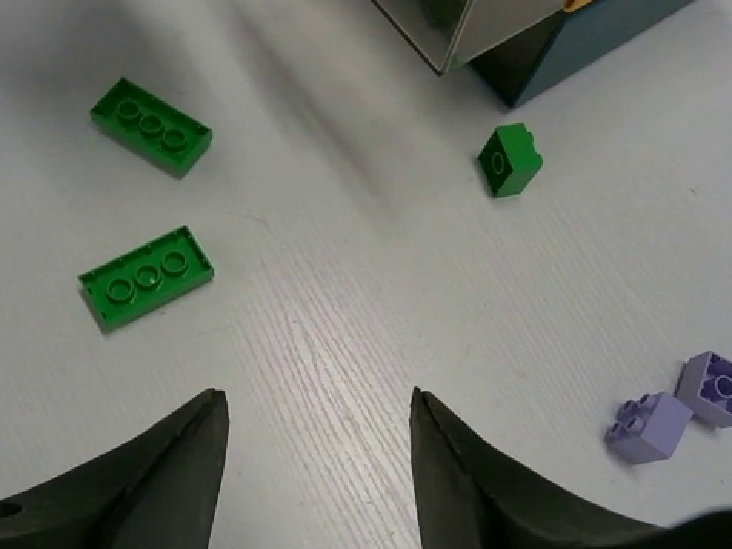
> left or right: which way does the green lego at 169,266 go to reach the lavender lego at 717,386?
Right
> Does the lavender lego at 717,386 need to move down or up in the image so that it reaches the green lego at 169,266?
Up
